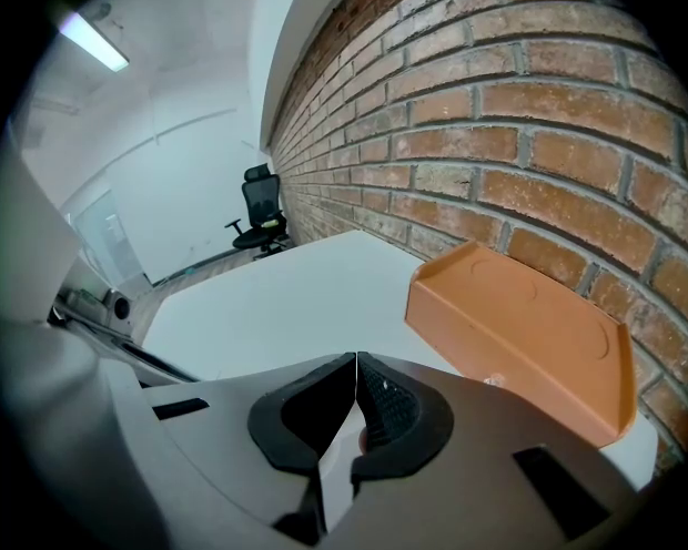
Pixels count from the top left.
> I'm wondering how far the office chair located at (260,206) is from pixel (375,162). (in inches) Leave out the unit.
69.6
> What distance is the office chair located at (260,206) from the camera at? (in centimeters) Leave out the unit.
169.2
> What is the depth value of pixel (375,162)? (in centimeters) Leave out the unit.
32.6
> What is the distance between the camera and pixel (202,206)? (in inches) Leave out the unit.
75.1
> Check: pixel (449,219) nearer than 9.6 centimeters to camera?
Nope.
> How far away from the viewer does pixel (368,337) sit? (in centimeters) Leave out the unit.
19.1
